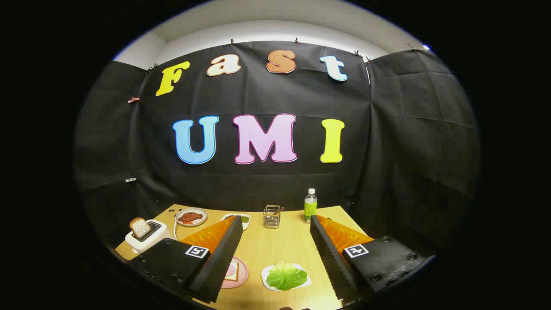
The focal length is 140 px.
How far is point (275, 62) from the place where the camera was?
73.6cm

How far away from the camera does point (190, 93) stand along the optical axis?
70.9 centimetres

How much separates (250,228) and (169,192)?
722mm

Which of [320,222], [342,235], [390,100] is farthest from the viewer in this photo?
[390,100]

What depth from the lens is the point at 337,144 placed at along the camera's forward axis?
83.5 cm

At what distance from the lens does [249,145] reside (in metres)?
0.787

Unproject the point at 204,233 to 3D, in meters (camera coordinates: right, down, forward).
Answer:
(-0.066, 0.073, 0.096)

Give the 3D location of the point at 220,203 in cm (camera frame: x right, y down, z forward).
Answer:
(-38.5, 32.3, 83.0)

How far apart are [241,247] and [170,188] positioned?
2.463ft

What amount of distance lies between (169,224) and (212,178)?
44.5 centimetres

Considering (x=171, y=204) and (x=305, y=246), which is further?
(x=171, y=204)

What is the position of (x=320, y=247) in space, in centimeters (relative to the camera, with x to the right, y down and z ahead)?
(3.6, 8.9, 9.9)

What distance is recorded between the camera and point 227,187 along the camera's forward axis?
81.8cm

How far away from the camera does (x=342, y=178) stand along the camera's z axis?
87.5cm

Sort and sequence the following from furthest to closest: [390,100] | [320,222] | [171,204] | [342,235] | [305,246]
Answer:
[171,204] → [390,100] → [305,246] → [320,222] → [342,235]

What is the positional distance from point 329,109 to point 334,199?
0.695m

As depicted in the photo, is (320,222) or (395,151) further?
(395,151)

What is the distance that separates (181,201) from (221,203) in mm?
350

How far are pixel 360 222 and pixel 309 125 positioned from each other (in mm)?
889

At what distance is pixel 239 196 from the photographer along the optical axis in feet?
2.730

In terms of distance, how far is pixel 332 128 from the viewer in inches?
32.23

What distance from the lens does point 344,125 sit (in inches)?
32.50

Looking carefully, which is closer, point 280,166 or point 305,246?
point 305,246
